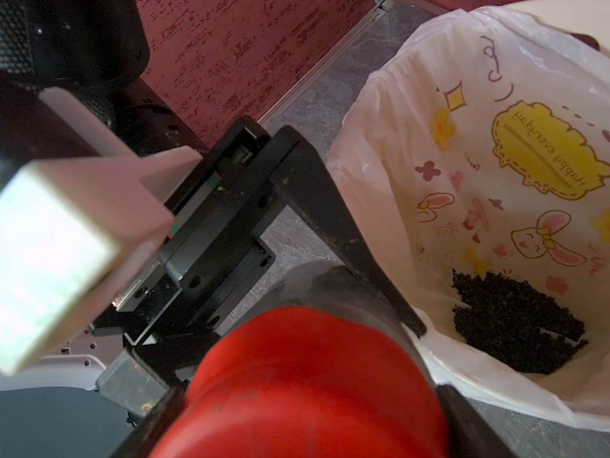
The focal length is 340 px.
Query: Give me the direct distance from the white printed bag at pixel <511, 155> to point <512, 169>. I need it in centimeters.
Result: They're about 1.5 centimeters apart.
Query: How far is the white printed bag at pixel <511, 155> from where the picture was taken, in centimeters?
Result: Looks like 31.9 centimeters.
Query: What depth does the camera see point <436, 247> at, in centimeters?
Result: The depth is 41.8 centimeters.
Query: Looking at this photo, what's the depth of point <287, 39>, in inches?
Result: 27.2 inches, roughly.
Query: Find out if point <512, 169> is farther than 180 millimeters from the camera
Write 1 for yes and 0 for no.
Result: 1
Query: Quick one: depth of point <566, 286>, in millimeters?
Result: The camera is 376 millimeters from point <566, 286>.
